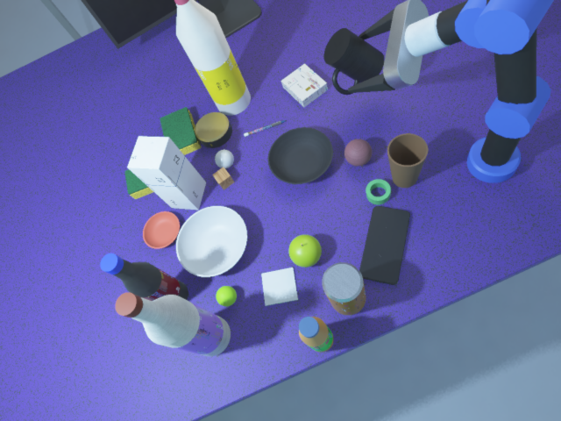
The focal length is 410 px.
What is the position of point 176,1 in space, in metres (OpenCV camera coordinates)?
(-0.192, -0.386, 0.760)

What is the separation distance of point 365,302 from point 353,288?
0.367 ft

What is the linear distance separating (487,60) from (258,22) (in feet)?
1.948

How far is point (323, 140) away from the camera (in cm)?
89.5

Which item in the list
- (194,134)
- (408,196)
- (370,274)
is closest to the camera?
(370,274)

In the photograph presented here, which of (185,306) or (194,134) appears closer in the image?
(185,306)

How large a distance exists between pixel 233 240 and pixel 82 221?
393 mm

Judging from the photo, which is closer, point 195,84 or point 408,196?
point 408,196

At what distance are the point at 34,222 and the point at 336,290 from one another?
789mm

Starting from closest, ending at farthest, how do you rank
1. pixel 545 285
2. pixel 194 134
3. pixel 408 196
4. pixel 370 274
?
pixel 370 274 < pixel 408 196 < pixel 194 134 < pixel 545 285

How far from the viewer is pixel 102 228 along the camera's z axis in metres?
0.962

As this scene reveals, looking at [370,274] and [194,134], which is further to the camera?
[194,134]

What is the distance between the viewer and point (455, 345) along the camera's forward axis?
141.3 cm

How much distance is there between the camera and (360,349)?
58.09 inches

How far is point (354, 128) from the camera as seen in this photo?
920 millimetres

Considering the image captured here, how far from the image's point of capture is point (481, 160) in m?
0.785

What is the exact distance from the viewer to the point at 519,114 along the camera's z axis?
61.6 centimetres

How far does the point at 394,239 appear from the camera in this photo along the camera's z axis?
787mm

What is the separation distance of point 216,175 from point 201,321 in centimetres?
35.7

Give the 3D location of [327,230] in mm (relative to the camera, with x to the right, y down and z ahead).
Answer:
(95, 40, 835)

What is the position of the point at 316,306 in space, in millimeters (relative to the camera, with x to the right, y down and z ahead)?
(69, 181, 776)

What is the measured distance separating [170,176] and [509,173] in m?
0.641

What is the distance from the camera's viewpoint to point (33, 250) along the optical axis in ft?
3.217
